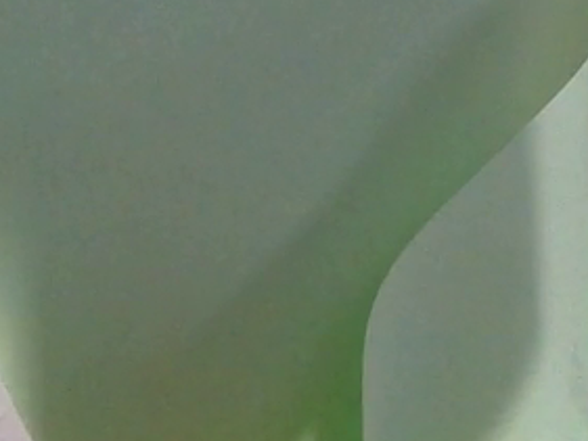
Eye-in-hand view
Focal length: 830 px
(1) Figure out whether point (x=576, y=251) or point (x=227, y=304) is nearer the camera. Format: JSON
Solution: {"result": "point (x=227, y=304)"}
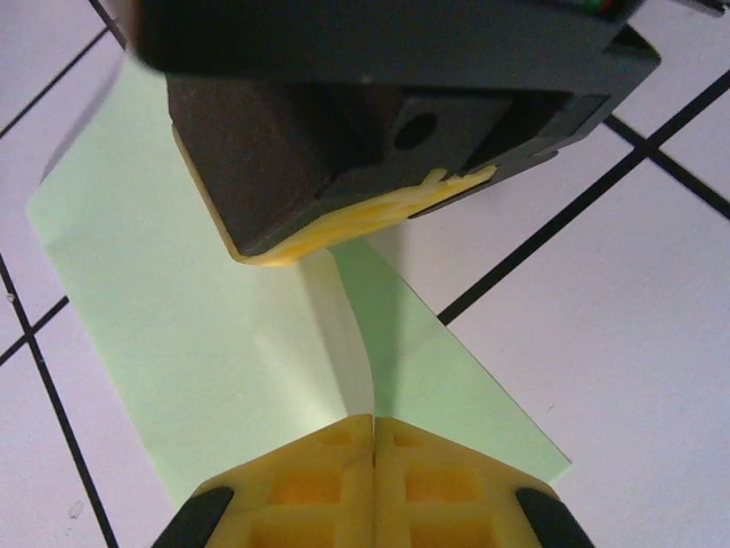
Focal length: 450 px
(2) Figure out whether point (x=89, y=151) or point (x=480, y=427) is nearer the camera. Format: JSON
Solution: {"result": "point (x=480, y=427)"}
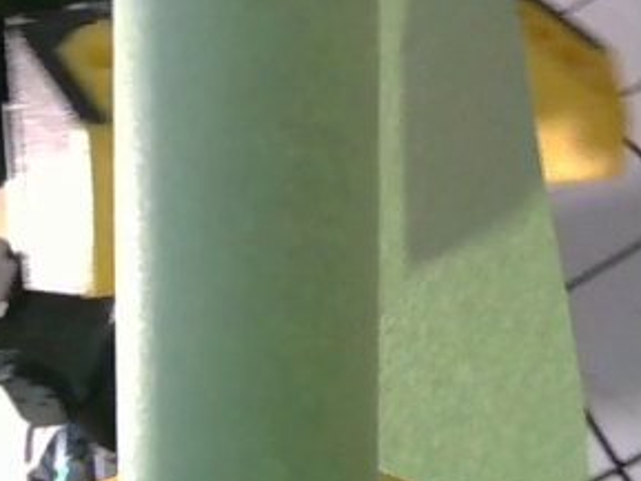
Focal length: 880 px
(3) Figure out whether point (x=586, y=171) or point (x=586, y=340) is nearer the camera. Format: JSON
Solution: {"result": "point (x=586, y=171)"}
